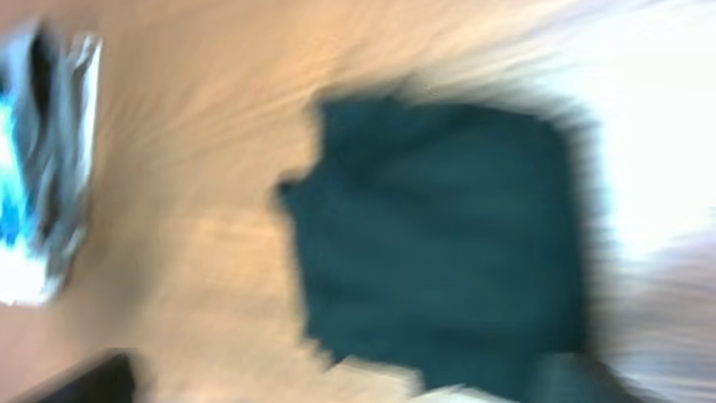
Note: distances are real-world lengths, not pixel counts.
A straight line from pixel (242,229) to pixel (219,298) would be seventy millimetres long.
The distance separating pixel (523,333) and pixel (208,306) is roughly two hundred eighty-six millimetres.
The distance between the lens and pixel (219,298) is four hundred twenty-five millimetres.
The range from the camera to pixel (200,384) is four hundred thirty-five millimetres.
The picture puts pixel (523,333) at a depth of two hundred sixty-one millimetres.
The distance of pixel (191,386) from pixel (320,24) is about three hundred forty-eight millimetres.
Ranking pixel (191,386) and pixel (320,24) by depth, the farther comes out as pixel (191,386).
